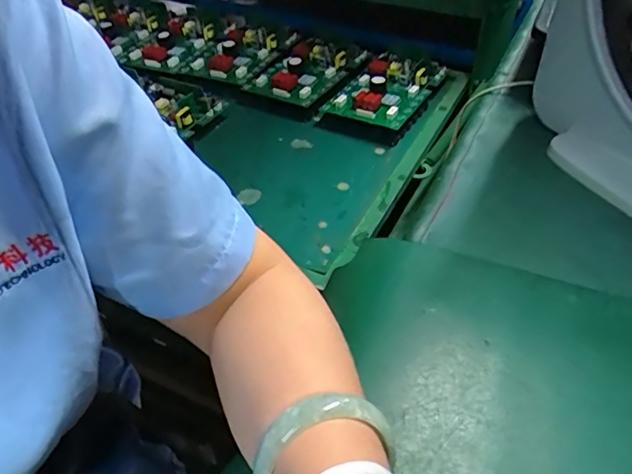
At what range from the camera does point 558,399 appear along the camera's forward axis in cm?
31.8

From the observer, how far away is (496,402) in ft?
1.041

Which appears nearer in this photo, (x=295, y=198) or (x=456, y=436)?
(x=456, y=436)

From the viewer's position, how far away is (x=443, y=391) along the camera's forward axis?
0.320 metres

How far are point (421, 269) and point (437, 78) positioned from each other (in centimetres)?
48.2

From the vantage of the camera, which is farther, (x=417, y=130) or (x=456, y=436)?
(x=417, y=130)

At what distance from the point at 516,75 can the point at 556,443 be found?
41.4cm

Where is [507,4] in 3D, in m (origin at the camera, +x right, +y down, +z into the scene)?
(0.266, -0.322, 0.718)

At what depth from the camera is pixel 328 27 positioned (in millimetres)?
958

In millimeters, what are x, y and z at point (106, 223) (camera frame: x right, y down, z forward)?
(-109, -7, 269)

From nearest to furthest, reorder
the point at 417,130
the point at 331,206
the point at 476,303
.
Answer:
the point at 476,303 < the point at 331,206 < the point at 417,130

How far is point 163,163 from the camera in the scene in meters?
0.284

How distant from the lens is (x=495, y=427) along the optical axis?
304mm

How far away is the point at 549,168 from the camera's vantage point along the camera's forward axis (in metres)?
0.485

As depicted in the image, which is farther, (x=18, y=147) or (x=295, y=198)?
(x=295, y=198)

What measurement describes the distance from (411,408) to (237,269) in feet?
0.443

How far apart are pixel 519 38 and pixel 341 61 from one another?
10.38 inches

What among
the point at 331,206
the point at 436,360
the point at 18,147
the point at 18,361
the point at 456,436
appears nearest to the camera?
the point at 18,147

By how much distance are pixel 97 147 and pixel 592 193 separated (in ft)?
1.334

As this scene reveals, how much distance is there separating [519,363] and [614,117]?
0.250 meters

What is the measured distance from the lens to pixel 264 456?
23.4 cm

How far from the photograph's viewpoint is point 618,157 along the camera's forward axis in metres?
0.474

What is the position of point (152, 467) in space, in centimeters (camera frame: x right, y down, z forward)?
(-12.5, 17.6, 39.5)
